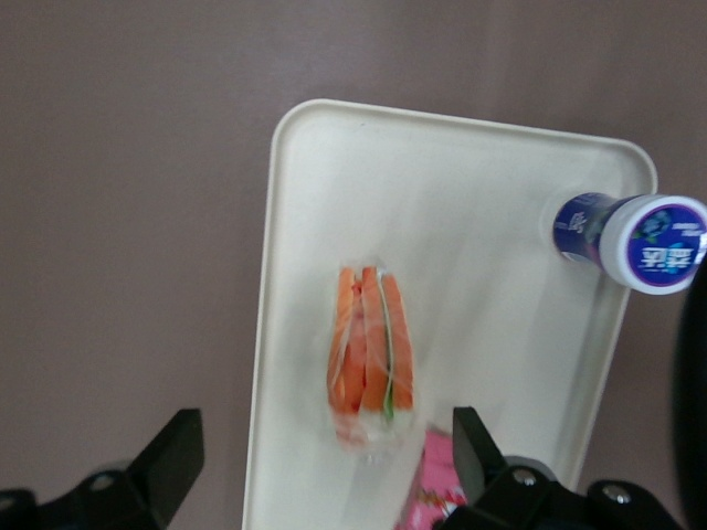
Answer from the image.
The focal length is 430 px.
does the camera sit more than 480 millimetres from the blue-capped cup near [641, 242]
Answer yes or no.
No

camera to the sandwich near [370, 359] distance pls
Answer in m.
0.227 metres

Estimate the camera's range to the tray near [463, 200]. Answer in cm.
29.9 centimetres

